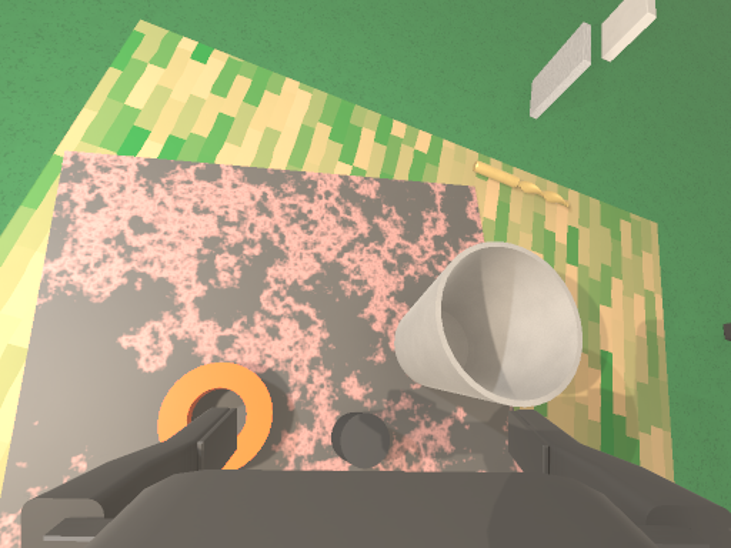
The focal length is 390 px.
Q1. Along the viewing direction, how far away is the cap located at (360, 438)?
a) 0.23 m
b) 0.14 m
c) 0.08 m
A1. a) 0.23 m

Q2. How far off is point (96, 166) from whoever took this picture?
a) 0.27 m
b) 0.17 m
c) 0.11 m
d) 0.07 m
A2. a) 0.27 m

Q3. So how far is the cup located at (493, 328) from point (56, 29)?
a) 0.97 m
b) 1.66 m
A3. b) 1.66 m

